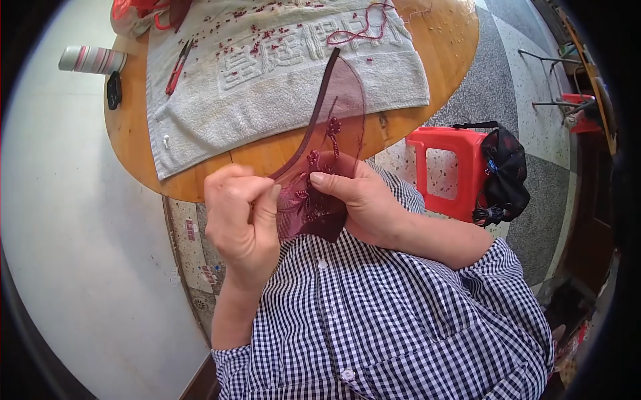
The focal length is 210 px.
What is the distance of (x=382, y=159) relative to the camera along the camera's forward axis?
0.92 m

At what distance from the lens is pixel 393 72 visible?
0.653 ft

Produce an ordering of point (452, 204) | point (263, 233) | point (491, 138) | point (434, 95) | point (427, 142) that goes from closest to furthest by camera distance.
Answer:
1. point (263, 233)
2. point (434, 95)
3. point (491, 138)
4. point (452, 204)
5. point (427, 142)

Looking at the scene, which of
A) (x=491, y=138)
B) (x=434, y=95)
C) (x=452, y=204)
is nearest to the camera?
(x=434, y=95)

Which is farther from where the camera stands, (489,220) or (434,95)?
(489,220)

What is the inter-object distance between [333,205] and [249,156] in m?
0.13

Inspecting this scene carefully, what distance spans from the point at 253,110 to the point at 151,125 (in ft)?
0.72

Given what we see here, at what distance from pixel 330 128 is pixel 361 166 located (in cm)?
5.0

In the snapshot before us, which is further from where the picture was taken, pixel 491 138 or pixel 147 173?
pixel 491 138

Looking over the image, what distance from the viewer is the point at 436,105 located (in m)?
0.21

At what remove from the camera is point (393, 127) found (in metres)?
0.23

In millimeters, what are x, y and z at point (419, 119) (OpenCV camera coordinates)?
(133, -103, 218)

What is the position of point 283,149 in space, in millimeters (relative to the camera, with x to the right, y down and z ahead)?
(-36, -65, 249)

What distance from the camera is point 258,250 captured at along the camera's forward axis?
0.534ft

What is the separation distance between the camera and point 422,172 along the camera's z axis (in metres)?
0.77

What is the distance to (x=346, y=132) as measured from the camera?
0.23 m

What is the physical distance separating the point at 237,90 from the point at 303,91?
9.0cm

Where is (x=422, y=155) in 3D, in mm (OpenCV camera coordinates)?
(449, -189, 747)

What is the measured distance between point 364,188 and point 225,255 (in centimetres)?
13.3

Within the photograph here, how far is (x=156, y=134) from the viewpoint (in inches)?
10.45

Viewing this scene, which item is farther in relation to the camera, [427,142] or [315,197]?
[427,142]

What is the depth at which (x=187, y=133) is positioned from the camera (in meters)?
0.25

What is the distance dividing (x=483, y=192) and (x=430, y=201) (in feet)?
0.99
